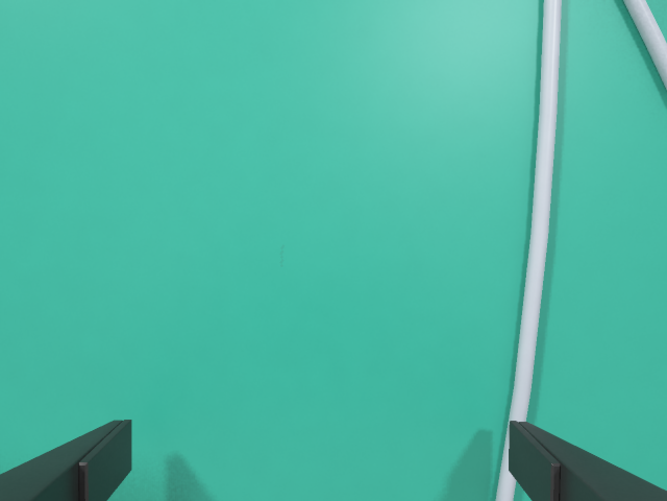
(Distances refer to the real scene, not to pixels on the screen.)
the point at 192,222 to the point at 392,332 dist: 68 mm
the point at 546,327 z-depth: 167 mm
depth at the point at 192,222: 161 mm
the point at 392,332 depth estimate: 165 mm
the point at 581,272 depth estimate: 167 mm
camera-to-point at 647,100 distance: 166 mm
